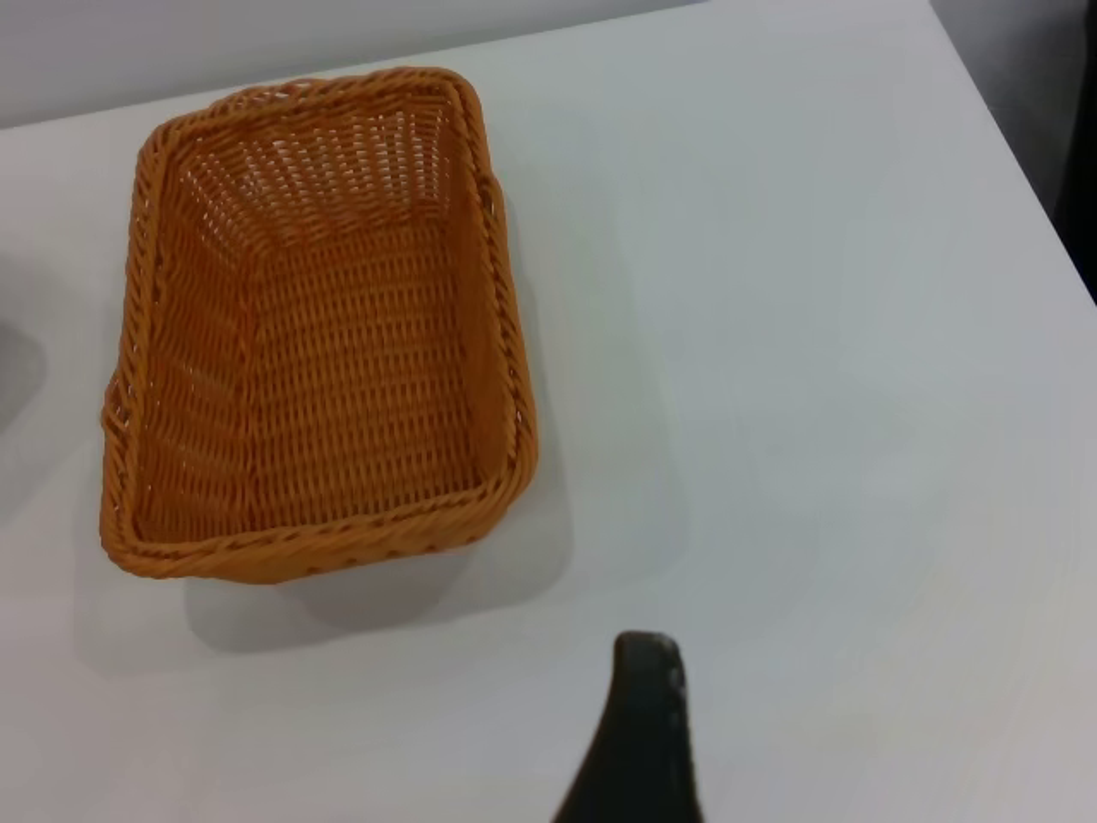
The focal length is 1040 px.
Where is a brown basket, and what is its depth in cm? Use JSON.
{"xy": [317, 410], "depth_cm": 60.0}
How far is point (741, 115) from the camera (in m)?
0.677
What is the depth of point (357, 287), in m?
0.649
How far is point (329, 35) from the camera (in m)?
0.786
